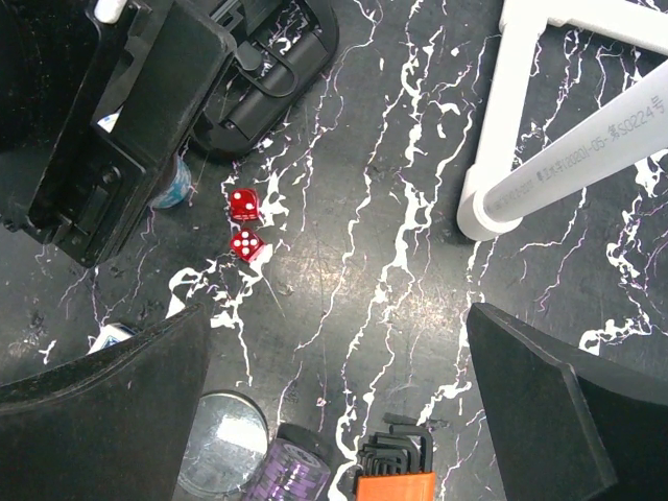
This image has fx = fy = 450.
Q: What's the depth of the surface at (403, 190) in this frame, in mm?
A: ~330 millimeters
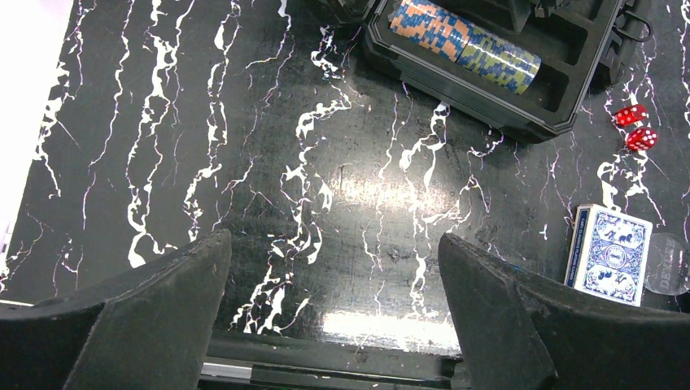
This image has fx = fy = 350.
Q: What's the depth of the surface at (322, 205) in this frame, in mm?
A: ~342 millimeters
